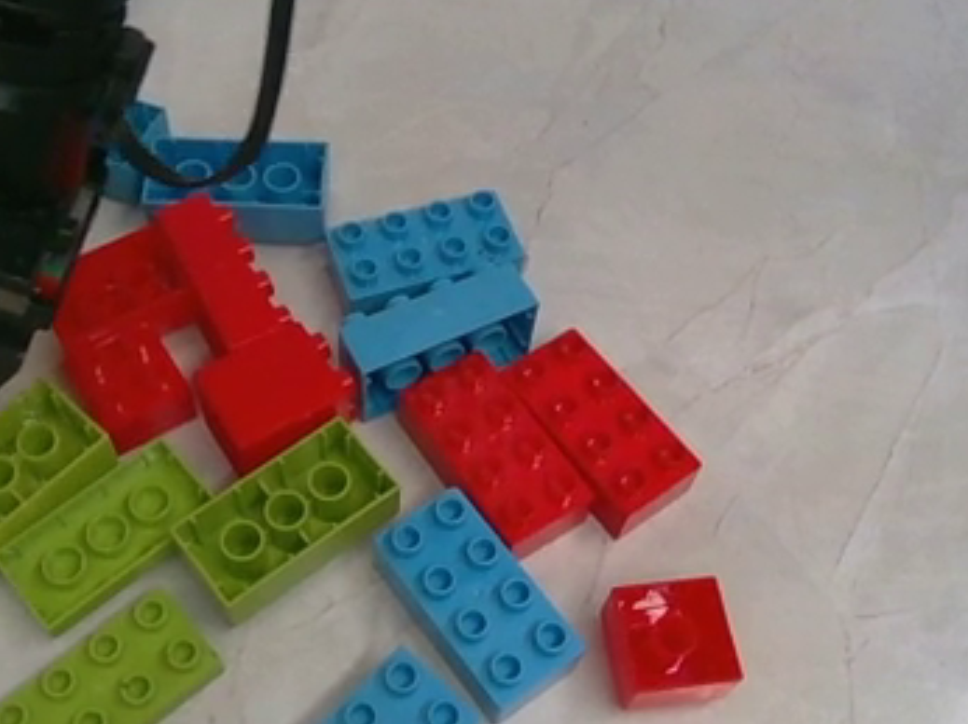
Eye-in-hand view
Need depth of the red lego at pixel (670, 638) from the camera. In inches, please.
Approximately 12.3 inches
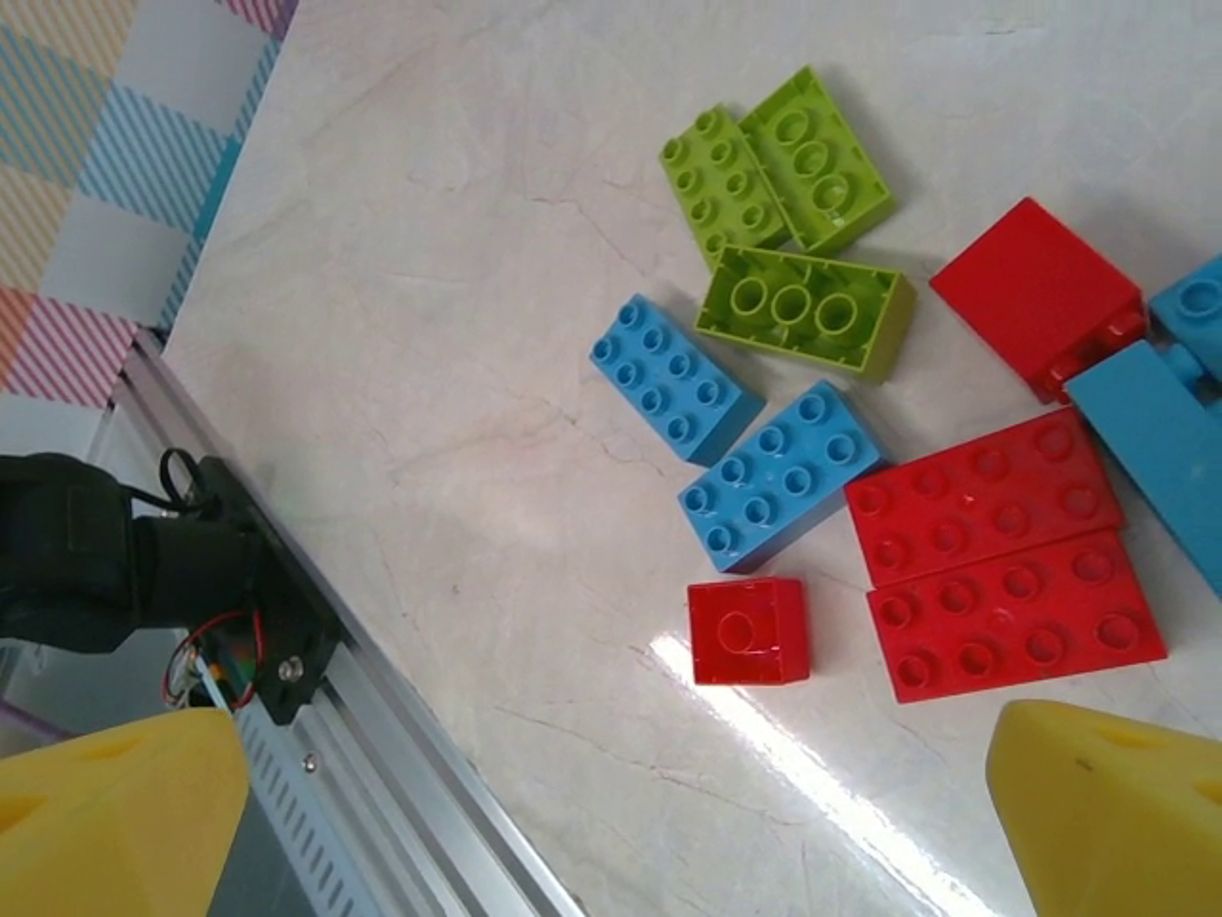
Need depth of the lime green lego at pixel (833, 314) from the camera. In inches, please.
Approximately 9.3 inches
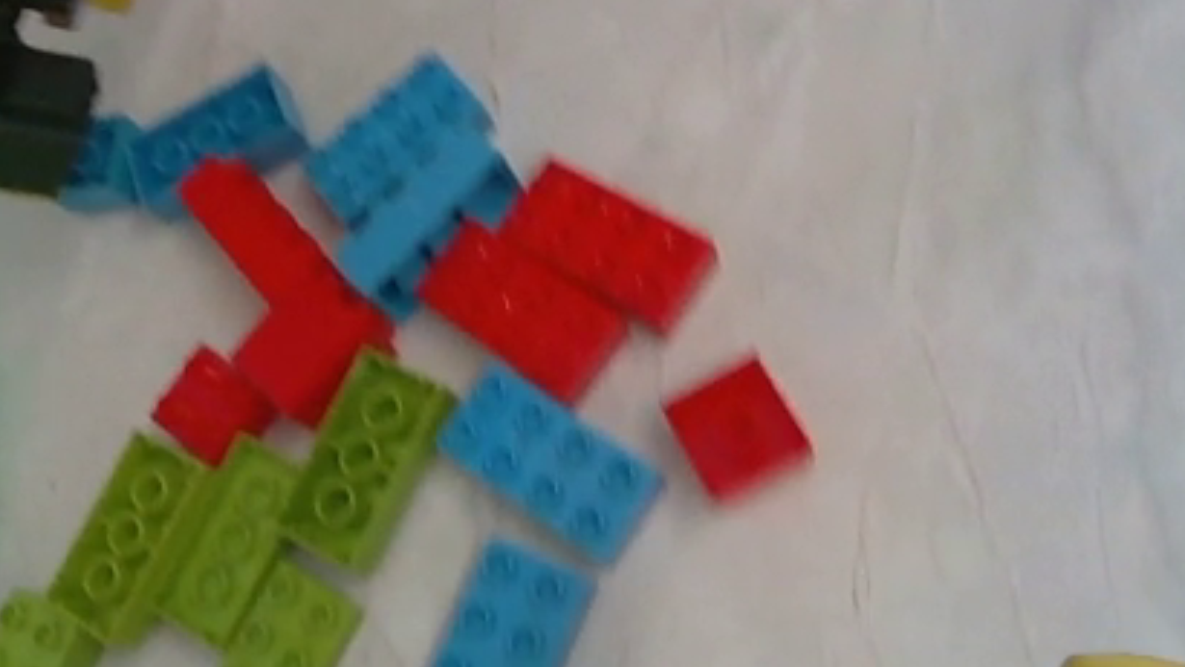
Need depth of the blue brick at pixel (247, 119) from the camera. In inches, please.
Approximately 16.6 inches
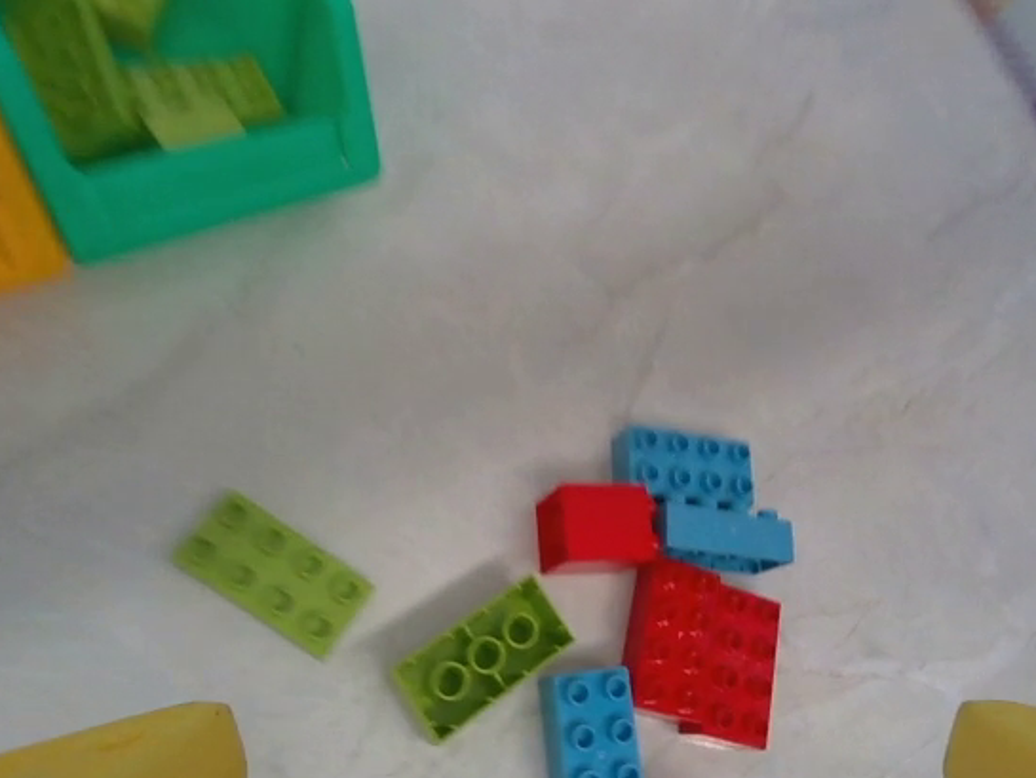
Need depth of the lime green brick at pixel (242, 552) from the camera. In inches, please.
Approximately 10.3 inches
